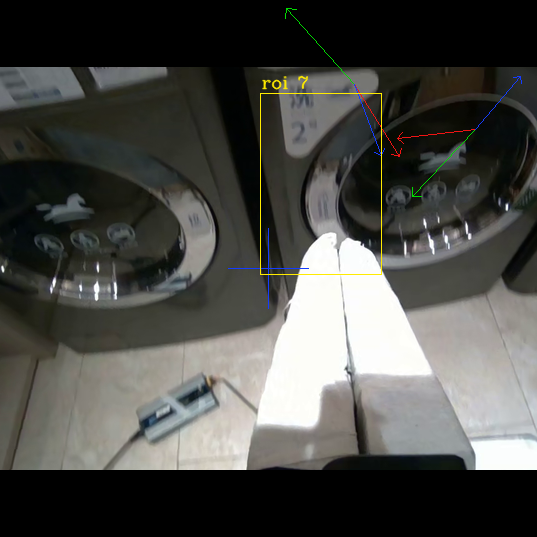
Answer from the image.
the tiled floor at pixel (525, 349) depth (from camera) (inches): 45.8
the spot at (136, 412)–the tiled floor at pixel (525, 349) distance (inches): 46.6
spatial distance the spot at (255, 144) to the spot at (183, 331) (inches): 26.9
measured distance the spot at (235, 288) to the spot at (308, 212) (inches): 13.8
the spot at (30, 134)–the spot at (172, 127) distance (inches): 8.2
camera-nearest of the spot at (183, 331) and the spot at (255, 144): spot at (255, 144)
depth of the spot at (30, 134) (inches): 25.6
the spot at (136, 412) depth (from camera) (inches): 49.1
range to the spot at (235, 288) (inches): 43.5
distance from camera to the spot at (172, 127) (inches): 26.3
